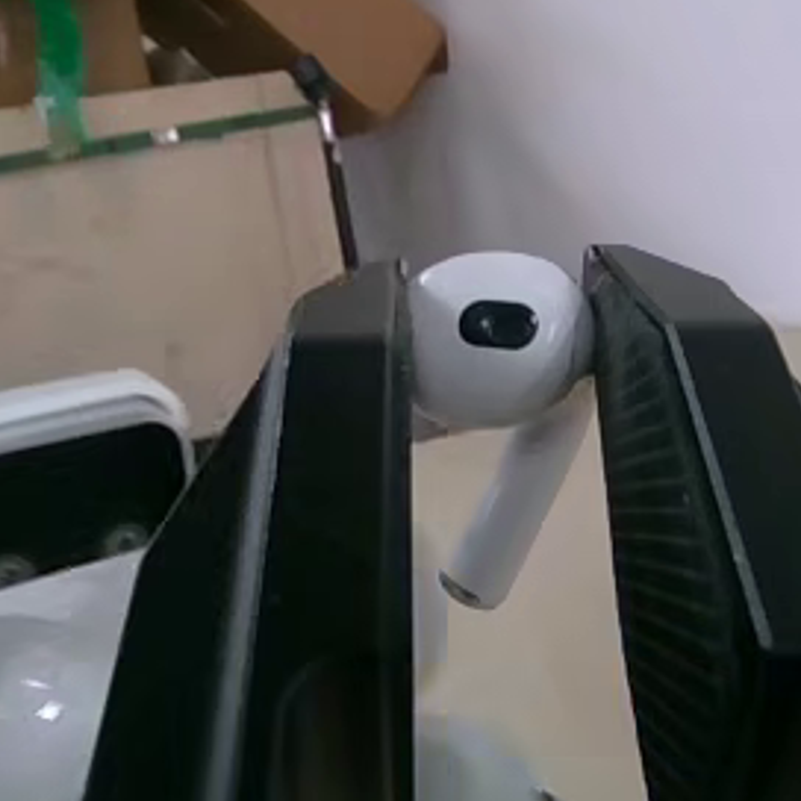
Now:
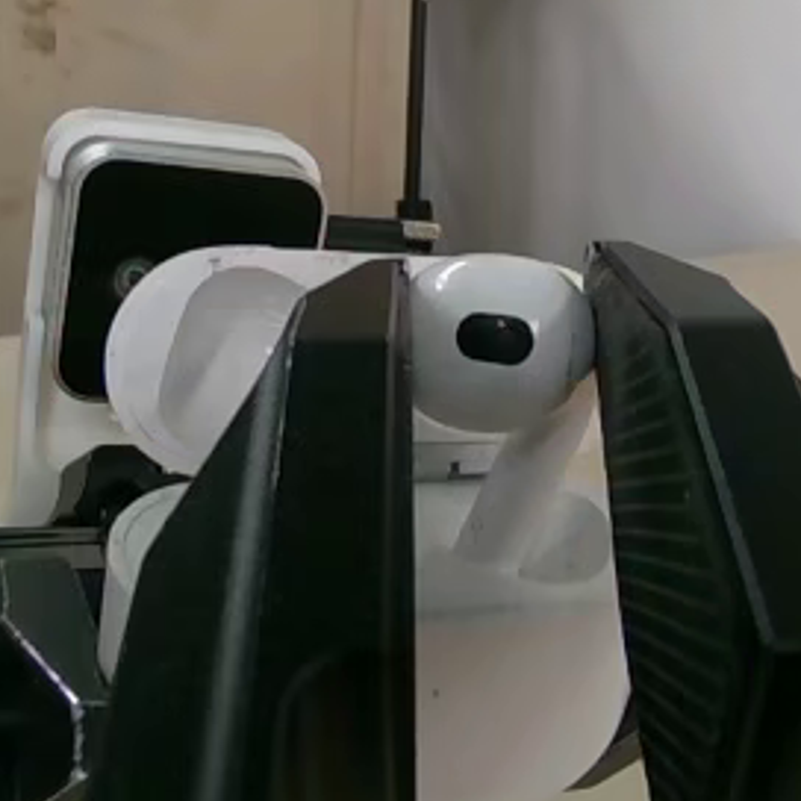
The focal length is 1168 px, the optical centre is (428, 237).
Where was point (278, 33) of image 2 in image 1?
[202, 227]
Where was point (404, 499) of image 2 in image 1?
on the gripper
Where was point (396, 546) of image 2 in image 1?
on the gripper
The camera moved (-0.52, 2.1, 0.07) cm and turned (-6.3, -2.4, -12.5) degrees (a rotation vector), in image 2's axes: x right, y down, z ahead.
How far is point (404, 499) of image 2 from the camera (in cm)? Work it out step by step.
In image 1: it moves with the camera, so can't triangulate
Depth ≈ 6.5 cm
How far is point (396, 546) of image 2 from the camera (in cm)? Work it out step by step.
In image 1: it moves with the camera, so can't triangulate
Depth ≈ 6.2 cm
